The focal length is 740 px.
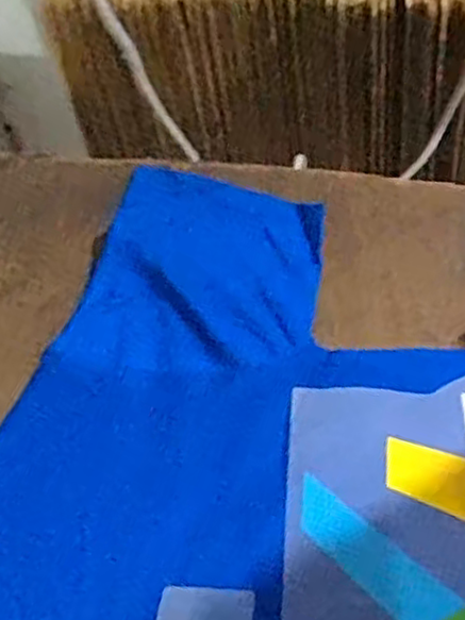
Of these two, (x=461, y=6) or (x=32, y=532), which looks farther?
(x=461, y=6)

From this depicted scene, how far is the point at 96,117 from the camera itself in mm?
856

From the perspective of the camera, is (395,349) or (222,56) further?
(222,56)

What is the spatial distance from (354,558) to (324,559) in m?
0.021

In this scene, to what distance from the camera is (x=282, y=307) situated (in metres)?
0.579

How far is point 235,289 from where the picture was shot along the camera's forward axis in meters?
0.590

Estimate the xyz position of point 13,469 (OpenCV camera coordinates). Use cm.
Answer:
(-16.0, 11.8, 55.0)

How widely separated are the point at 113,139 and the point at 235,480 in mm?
494

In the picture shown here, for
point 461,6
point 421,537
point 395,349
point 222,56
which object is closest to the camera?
point 421,537

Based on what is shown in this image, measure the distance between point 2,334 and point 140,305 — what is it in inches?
4.54

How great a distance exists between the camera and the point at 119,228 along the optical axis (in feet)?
2.057

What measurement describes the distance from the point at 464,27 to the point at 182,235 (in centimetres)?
34.1

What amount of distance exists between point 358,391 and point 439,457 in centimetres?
7.7

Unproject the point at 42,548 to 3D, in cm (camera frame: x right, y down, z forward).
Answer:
(-13.2, 16.7, 51.7)

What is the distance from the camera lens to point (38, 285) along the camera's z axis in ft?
2.058

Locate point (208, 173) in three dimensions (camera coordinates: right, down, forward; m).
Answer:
(-0.020, -0.116, 0.657)

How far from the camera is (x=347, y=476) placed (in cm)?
52.0

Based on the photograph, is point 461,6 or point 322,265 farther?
point 461,6

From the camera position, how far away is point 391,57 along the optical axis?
2.502ft

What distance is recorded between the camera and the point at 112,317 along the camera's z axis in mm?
590

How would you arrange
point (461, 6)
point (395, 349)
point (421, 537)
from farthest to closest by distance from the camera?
1. point (461, 6)
2. point (395, 349)
3. point (421, 537)

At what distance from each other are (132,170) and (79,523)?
0.308 metres

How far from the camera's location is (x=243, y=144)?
0.878 meters
